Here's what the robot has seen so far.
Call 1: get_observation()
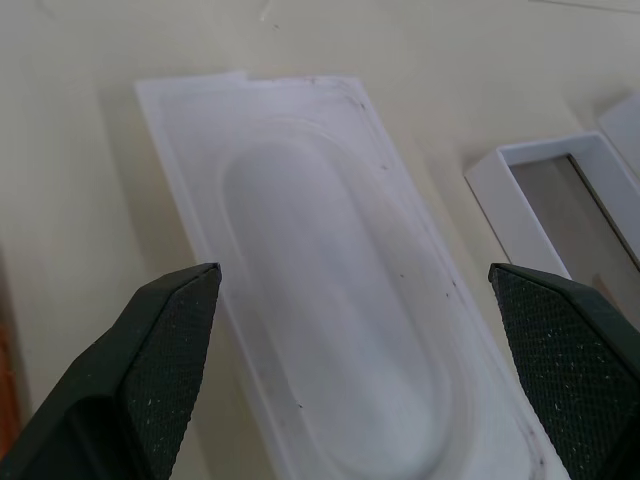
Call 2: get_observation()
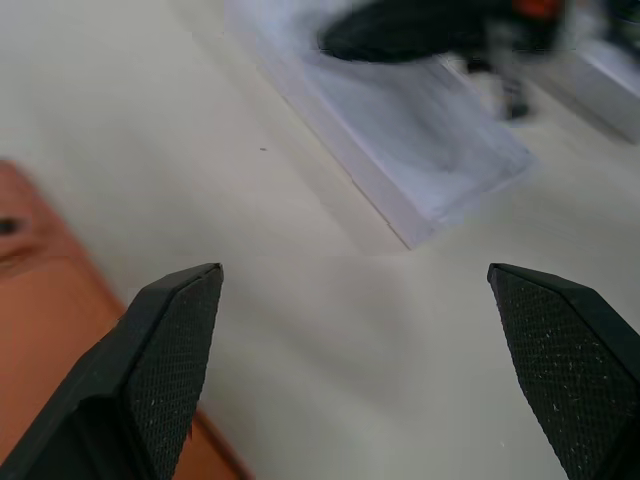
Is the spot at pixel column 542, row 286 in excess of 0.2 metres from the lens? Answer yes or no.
No.

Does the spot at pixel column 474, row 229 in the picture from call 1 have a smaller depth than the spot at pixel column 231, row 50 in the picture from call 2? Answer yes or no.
Yes.

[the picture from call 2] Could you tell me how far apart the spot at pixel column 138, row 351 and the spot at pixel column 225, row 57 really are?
0.187 metres.

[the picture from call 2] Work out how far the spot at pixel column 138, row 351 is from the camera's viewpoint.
0.060 metres.

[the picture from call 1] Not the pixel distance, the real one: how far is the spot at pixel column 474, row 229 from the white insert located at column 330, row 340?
0.093 metres.

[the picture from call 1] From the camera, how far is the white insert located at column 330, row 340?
0.123 metres.

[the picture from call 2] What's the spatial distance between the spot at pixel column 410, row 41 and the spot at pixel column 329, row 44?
0.039 metres.

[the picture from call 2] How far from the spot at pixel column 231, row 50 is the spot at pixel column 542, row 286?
0.195 metres.

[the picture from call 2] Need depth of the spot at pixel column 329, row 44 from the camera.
0.190 metres.

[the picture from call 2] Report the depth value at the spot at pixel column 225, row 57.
0.206 metres.

